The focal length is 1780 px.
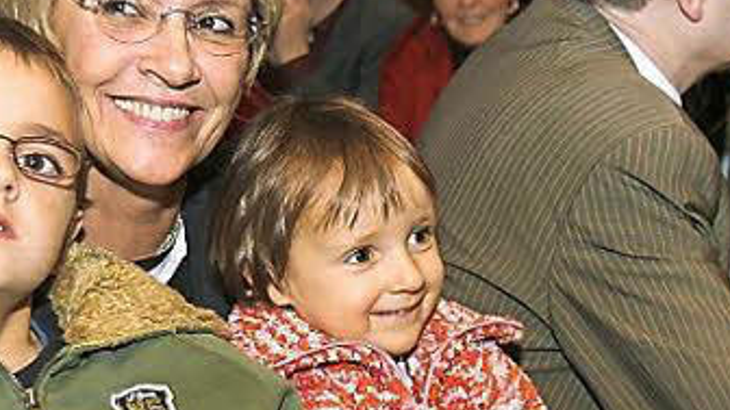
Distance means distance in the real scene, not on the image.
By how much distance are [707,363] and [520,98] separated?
47cm

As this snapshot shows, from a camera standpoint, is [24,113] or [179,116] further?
[179,116]

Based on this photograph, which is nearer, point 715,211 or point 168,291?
point 168,291

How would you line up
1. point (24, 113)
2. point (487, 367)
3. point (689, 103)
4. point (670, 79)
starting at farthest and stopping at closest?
point (689, 103) > point (670, 79) > point (487, 367) > point (24, 113)

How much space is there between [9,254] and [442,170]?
859 mm

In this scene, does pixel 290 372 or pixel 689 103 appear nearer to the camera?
pixel 290 372

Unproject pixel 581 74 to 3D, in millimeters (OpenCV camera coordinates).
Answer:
(300, -181, 2456)

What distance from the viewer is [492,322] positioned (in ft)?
7.20

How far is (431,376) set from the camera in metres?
2.17

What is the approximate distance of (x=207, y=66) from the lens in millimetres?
2242

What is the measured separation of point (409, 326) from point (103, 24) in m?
0.53

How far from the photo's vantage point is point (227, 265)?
7.31 ft

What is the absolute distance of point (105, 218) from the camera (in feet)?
7.71

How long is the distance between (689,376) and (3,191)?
3.00ft

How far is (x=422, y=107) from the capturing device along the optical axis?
5770 mm

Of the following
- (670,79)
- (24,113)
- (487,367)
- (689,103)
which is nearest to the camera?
(24,113)

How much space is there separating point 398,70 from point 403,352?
3807 mm

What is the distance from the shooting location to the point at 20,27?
1.98m

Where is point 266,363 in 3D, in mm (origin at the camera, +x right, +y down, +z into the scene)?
(-114, 184, 2074)

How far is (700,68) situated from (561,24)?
25 cm

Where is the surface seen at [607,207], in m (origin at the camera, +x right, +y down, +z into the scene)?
(0.31, 0.00, 2.27)

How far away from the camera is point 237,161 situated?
223 centimetres

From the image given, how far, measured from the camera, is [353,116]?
2220mm
